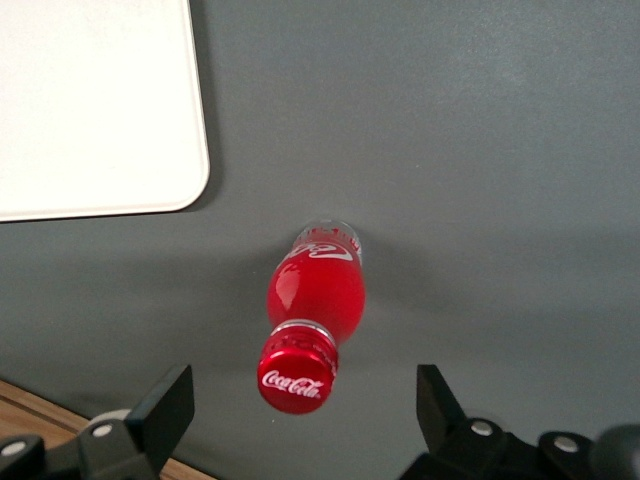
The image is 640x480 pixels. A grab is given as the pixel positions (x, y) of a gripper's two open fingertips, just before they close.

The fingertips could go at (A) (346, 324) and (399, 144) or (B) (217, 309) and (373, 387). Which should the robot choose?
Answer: B

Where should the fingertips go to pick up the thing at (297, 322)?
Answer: [[244, 327], [363, 352]]

